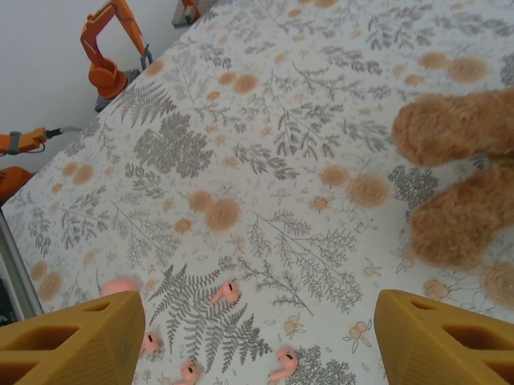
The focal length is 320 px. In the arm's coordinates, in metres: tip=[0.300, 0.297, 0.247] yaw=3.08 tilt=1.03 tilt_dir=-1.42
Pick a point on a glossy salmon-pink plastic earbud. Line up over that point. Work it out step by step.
Glossy salmon-pink plastic earbud: at (229, 290)
Where the gripper would land: (345, 353)
Error right in the image: about -0.109 m
Error up in the image: about 0.061 m
Image right, in the arm's axes = (cos(yaw), sin(yaw)) = (cos(3.08), sin(3.08)) = (-0.998, 0.062)
Image up, in the arm's axes = (-sin(yaw), cos(yaw)) = (-0.062, -0.998)
Move = error right * image right + error up * image up = -0.109 * (-0.998, 0.062) + 0.061 * (-0.062, -0.998) = (0.105, -0.068) m
New position = tip + move = (0.300, 0.297) + (0.105, -0.068) = (0.405, 0.229) m
Distance to move = sqrt(0.105^2 + (-0.068)^2) = 0.125 m
Lined up before moving (within 0.02 m)? 0.125 >= 0.02, so no
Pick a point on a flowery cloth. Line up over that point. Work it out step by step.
Flowery cloth: at (245, 164)
Where the gripper would land: (345, 353)
Error right in the image: about -0.097 m
Error up in the image: about 0.226 m
Image right, in the arm's axes = (cos(yaw), sin(yaw)) = (cos(3.08), sin(3.08)) = (-0.998, 0.062)
Image up, in the arm's axes = (-sin(yaw), cos(yaw)) = (-0.062, -0.998)
Move = error right * image right + error up * image up = -0.097 * (-0.998, 0.062) + 0.226 * (-0.062, -0.998) = (0.083, -0.232) m
New position = tip + move = (0.300, 0.297) + (0.083, -0.232) = (0.383, 0.065) m
Distance to move = sqrt(0.083^2 + (-0.232)^2) = 0.246 m
Lined up before moving (within 0.02 m)? 0.246 >= 0.02, so no
